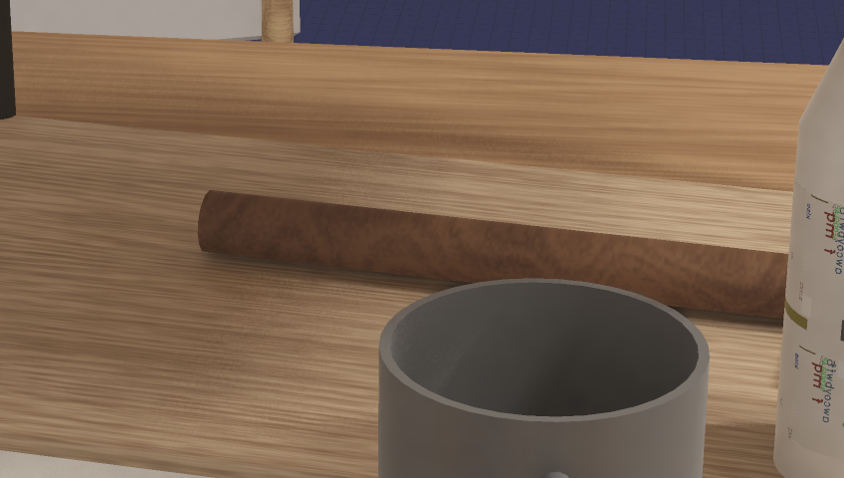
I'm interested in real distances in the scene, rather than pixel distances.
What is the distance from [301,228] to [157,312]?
67 millimetres

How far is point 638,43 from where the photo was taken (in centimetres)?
391.5

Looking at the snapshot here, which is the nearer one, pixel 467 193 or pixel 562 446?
pixel 562 446

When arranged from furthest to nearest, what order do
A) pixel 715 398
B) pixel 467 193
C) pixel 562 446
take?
1. pixel 467 193
2. pixel 715 398
3. pixel 562 446

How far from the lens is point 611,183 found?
1061mm

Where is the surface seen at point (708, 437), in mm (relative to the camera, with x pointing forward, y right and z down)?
(849, 98, 68)

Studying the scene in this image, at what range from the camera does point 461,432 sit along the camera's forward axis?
25.91 inches

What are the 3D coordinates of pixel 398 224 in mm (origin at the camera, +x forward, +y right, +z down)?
(957, -9, -6)

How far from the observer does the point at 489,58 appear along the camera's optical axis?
4.045ft

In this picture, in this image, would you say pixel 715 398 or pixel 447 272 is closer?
pixel 715 398

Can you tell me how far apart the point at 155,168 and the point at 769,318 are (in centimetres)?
28.5

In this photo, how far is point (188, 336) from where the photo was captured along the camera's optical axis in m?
0.918

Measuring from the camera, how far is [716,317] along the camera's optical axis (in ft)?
3.081

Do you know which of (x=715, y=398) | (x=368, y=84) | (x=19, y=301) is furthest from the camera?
(x=368, y=84)

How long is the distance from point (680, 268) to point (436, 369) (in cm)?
22.3

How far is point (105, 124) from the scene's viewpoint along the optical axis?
1119 mm

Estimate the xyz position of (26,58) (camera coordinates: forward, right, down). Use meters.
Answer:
(1.225, -0.194, -0.089)

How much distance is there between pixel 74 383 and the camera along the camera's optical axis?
88.1 centimetres

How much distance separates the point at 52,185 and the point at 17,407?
205 mm

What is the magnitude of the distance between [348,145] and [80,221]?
153 millimetres

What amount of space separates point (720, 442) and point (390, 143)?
12.60 inches

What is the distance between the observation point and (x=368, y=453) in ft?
2.743
